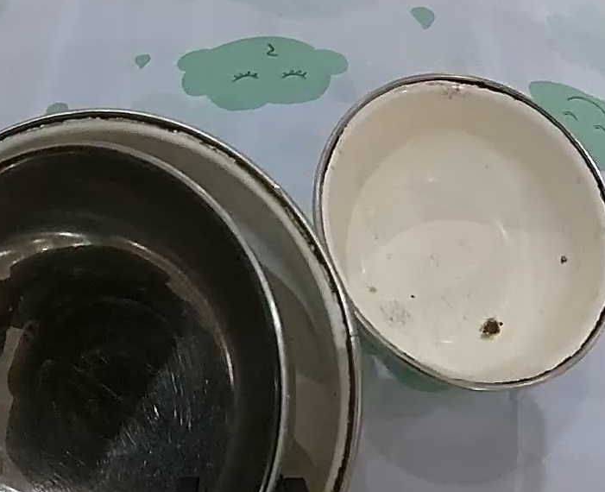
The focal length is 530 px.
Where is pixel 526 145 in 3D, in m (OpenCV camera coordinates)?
(0.085, -0.041, 0.187)

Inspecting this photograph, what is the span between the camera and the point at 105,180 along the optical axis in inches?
5.37

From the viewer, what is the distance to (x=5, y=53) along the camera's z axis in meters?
0.234

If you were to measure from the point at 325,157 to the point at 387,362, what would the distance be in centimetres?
7.9

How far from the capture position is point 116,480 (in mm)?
134

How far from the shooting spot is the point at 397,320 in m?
0.198

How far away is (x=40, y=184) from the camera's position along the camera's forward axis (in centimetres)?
13.7

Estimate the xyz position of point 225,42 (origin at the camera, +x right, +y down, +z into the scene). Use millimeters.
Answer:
(-33, -97, 235)

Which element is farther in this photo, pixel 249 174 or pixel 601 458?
pixel 601 458

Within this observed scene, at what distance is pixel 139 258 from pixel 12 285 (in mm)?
43

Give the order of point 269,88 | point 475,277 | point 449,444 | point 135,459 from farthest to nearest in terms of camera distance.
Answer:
point 269,88, point 475,277, point 449,444, point 135,459

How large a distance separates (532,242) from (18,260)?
0.191 metres

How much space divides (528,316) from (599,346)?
0.125 ft

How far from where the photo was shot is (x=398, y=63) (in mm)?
233

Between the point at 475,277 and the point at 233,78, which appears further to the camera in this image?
the point at 233,78

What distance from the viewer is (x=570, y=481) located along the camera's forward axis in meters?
0.179

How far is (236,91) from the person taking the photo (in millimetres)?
226

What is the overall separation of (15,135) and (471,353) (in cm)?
17.5

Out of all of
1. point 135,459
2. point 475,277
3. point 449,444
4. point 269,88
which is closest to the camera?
point 135,459

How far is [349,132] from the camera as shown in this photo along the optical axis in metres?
0.171

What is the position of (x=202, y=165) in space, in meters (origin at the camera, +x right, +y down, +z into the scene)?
(-0.026, -0.022, 0.141)

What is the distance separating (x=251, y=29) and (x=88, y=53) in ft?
0.258

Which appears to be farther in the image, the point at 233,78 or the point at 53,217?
the point at 233,78
